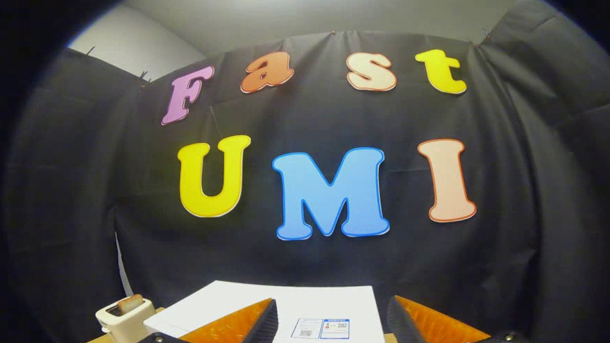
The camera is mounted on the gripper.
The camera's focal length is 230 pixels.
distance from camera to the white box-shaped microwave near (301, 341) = 0.224m.
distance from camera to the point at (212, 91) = 0.898m.
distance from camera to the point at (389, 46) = 0.797m.
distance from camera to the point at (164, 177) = 0.826m.
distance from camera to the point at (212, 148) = 0.809m.
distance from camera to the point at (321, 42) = 0.859m.
